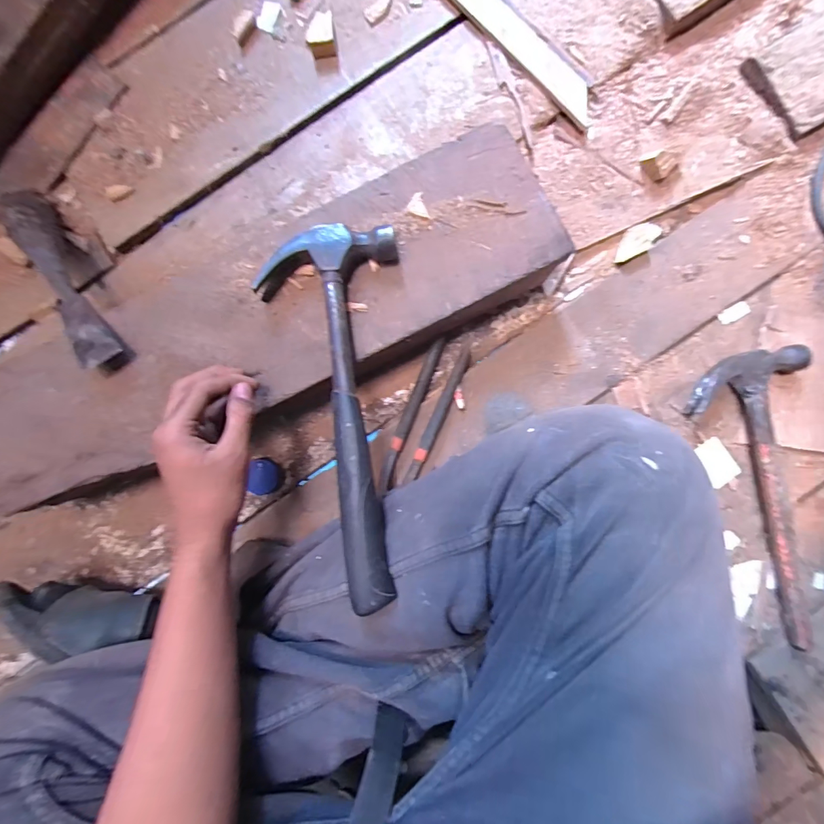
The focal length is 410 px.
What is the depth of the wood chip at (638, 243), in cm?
44.0
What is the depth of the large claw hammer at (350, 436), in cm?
34.3
